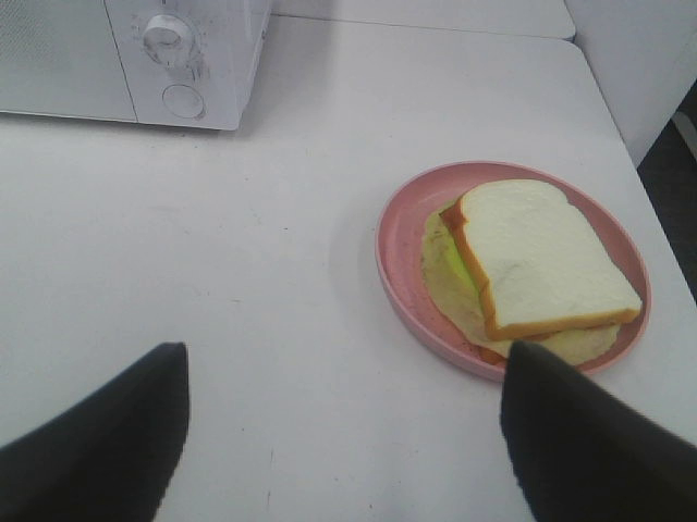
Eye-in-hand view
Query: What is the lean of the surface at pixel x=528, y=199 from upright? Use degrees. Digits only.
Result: 88
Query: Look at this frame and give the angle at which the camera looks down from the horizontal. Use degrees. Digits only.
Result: 53
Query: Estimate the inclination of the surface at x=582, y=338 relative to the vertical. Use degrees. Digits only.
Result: 61
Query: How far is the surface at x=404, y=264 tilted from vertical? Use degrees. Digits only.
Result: 86
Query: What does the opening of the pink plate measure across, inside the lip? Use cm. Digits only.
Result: 20
